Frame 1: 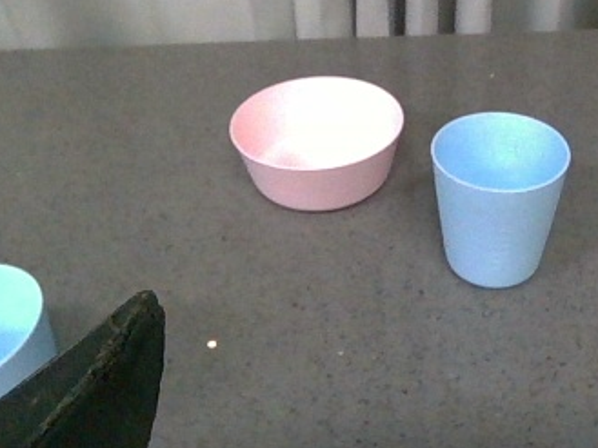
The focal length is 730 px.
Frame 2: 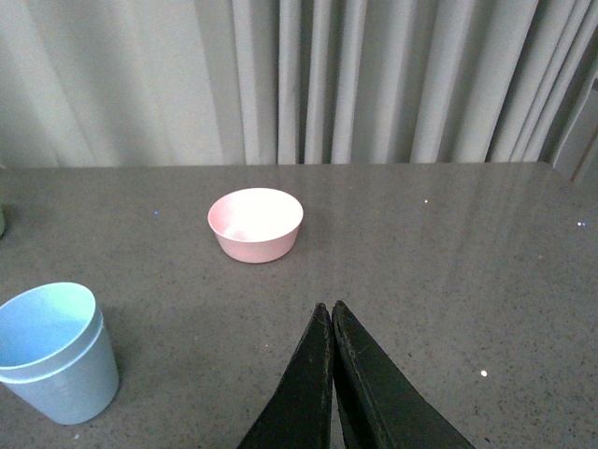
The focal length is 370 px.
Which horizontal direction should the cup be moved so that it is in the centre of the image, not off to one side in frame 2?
right
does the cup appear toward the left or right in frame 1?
right
